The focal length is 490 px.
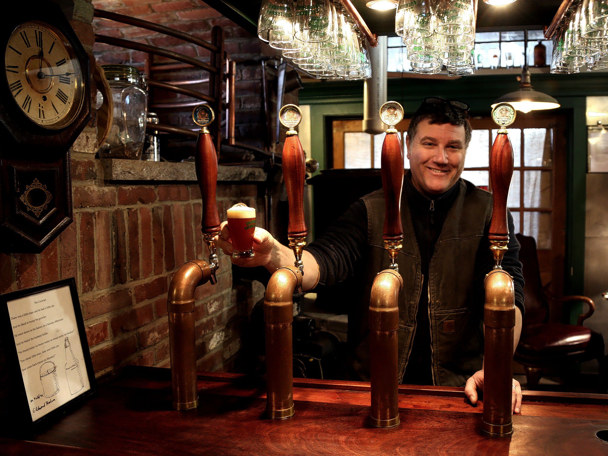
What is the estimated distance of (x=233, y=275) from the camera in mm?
2110

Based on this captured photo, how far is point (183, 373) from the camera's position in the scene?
103 cm

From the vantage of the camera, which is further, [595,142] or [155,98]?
[595,142]

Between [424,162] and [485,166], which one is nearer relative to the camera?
[424,162]

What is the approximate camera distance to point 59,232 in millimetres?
1071

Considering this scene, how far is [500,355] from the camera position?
86 centimetres

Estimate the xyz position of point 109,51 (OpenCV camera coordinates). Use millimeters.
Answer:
(-1130, -1025, 2862)

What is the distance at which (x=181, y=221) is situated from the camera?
65.4 inches

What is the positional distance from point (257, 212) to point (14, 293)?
137cm

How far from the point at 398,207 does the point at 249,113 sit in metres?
1.84

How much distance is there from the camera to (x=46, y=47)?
39.8 inches

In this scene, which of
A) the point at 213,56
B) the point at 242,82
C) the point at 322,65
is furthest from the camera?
the point at 242,82

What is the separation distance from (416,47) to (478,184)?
3.45 m

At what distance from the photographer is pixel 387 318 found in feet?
2.90

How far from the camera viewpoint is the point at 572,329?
3.59m

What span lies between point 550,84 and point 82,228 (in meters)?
4.25

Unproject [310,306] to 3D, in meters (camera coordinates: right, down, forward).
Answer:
(0.05, 0.56, 3.55)

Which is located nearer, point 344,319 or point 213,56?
point 213,56

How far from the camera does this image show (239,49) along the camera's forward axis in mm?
2660

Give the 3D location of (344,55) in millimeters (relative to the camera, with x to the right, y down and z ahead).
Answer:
(109, -471, 1339)

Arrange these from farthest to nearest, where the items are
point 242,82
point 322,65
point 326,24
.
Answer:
point 242,82, point 322,65, point 326,24

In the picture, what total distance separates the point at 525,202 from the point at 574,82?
3.58 feet

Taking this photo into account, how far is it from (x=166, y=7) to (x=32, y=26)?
1919 mm
